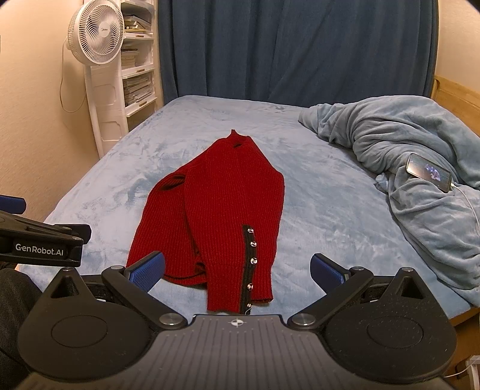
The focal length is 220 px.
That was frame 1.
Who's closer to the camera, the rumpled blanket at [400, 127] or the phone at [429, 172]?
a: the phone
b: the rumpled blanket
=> a
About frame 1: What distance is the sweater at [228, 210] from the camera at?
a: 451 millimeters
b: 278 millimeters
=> a
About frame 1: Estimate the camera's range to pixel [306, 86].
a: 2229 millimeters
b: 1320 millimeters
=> b
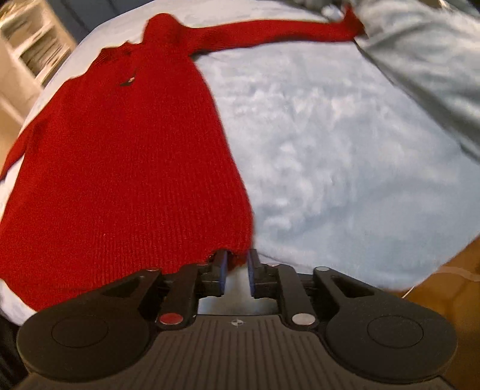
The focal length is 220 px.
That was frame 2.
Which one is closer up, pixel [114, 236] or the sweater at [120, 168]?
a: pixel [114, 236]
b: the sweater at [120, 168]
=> a
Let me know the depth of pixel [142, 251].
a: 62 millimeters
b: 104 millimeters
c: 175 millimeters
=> c
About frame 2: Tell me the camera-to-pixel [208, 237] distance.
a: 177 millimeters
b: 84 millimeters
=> a
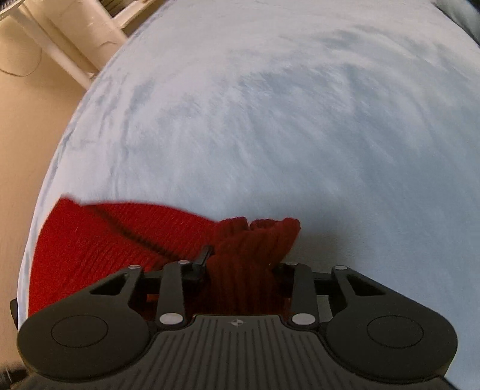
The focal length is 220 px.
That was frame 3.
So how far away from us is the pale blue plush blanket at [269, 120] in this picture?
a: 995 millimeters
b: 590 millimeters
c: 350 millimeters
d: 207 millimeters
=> d
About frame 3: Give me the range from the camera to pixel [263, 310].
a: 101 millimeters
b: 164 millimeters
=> a
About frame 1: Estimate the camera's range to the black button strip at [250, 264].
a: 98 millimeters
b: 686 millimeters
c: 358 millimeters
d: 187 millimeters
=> c
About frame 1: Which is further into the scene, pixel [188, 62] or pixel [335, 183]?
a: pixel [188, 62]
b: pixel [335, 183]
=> a
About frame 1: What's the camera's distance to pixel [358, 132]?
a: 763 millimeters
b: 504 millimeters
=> a
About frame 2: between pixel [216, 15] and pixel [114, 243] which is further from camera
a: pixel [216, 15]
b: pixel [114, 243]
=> a
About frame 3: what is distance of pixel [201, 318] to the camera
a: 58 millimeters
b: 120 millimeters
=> a
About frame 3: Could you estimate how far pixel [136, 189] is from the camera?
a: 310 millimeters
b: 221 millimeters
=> b
